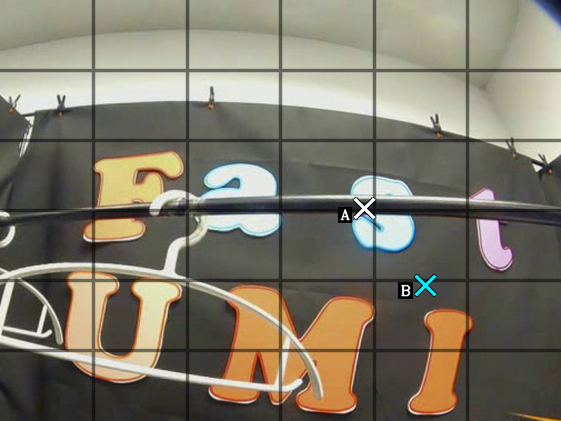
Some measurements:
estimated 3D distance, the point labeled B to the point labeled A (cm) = 63
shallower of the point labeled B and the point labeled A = point labeled A
